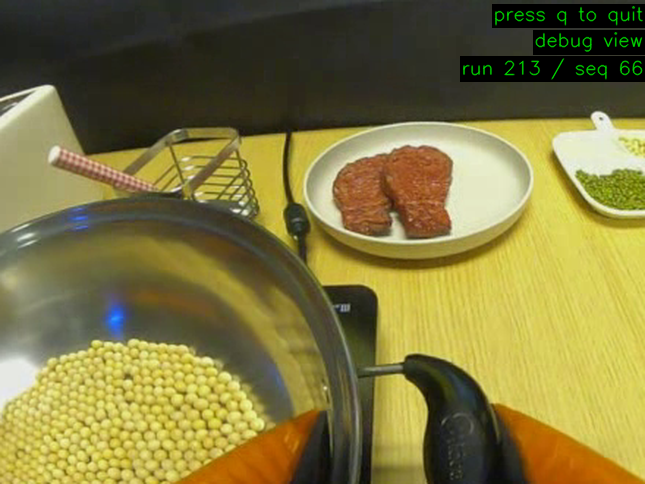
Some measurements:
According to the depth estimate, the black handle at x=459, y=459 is 10.2 cm from the camera.
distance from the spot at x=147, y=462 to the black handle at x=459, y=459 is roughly 14.4 cm
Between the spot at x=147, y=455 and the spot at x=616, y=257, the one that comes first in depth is the spot at x=147, y=455.
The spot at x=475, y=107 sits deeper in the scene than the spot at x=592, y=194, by 14.2 cm.
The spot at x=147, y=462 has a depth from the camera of 17.8 cm.
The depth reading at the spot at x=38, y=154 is 36.4 cm.
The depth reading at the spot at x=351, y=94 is 51.7 cm.
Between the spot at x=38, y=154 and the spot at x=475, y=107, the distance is 46.4 cm.
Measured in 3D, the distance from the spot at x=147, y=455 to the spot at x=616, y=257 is 34.4 cm.
